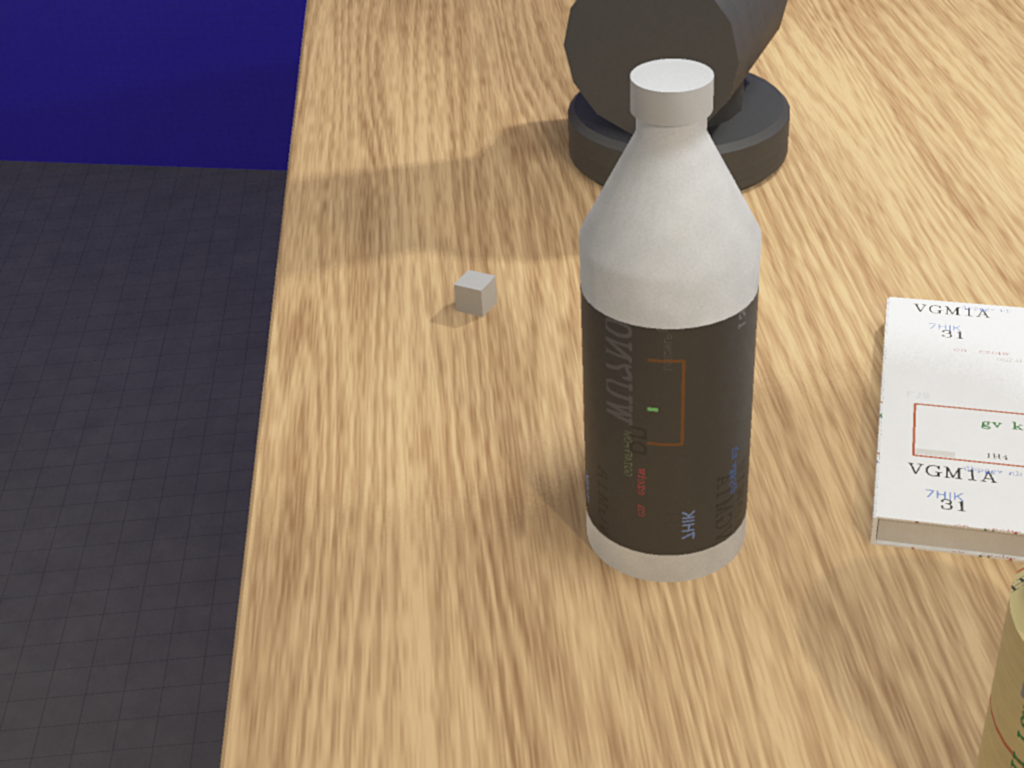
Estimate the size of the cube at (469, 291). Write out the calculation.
True size: about 2.4 cm
Opposite edges: (454, 288), (496, 298)
Size in pixels = sqrt((496 - 454)^2 + (298 - 288)^2) = 43 px
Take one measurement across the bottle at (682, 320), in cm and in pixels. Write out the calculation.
True size: about 6.8 cm
Opposite edges: (581, 320), (756, 320)
Size in pixels = 756 - 581 = 175 px
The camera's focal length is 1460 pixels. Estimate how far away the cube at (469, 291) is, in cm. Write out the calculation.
Depth = focal length * true size / size in pixels = 1460 * 2.4 / 43 = 81.5 cm
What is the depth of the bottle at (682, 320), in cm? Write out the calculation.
Depth = focal length * true size / size in pixels = 1460 * 6.8 / 175 = 56.7 cm
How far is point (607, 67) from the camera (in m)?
0.88
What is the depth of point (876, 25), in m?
1.12
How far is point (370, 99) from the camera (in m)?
1.05
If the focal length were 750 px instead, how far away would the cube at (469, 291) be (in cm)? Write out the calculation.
Depth = focal length * true size / size in pixels = 750 * 2.4 / 43 = 41.9 cm
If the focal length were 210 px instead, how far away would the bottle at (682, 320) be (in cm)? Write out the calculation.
Depth = focal length * true size / size in pixels = 210 * 6.8 / 175 = 8.2 cm
